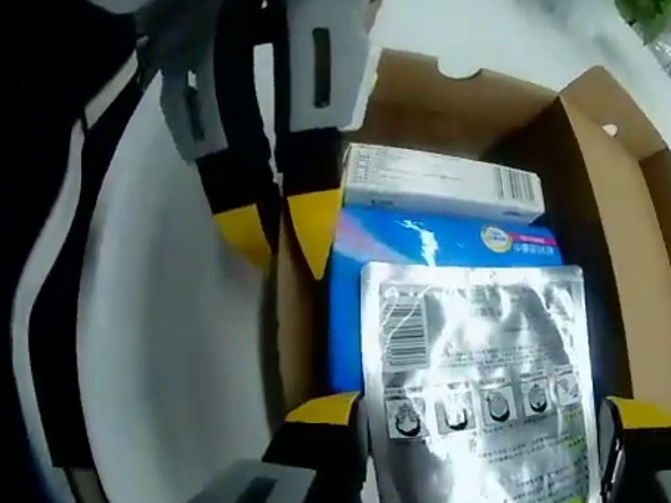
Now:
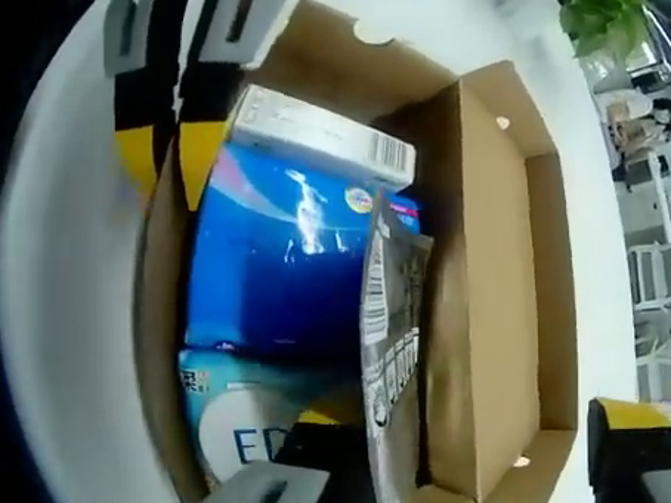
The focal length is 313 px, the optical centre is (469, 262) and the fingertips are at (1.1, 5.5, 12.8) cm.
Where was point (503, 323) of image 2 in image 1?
[652, 336]
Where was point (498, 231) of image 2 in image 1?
[634, 242]
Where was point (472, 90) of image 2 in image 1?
[574, 104]
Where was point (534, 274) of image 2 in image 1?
out of view
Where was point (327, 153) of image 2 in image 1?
[451, 197]
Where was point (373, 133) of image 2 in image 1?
[493, 169]
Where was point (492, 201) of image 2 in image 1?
[623, 214]
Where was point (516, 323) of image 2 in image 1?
[664, 333]
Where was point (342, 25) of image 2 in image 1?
[424, 67]
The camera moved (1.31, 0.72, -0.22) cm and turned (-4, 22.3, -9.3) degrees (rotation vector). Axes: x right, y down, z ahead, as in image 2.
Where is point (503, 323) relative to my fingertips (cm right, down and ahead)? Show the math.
Match in image 1: (652, 336)
Lens distortion: too large to triangulate
Estimated depth: about 21.7 cm
Right of the camera = (x - centre x) * depth / focal length = (503 - 469) * 21.7 / 313 = 2.4 cm
Down from the camera = (y - centre y) * depth / focal length = (323 - 262) * 21.7 / 313 = 4.2 cm
From the fingertips = (right, down, depth) - fingertips = (2.4, 4.2, 21.7) - (1.1, 5.5, 12.8) = (1.3, -1.3, 8.9) cm
Is that point where the fingertips would close? no
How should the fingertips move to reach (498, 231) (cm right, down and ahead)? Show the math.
Match in image 1: (634, 242)
Lens distortion: too large to triangulate
Estimated depth: about 22.9 cm
Right of the camera = (x - centre x) * depth / focal length = (498 - 469) * 22.9 / 313 = 2.1 cm
Down from the camera = (y - centre y) * depth / focal length = (231 - 262) * 22.9 / 313 = -2.3 cm
From the fingertips = (right, down, depth) - fingertips = (2.1, -2.3, 22.9) - (1.1, 5.5, 12.8) = (1.0, -7.8, 10.1) cm
Is that point where the fingertips would close? no
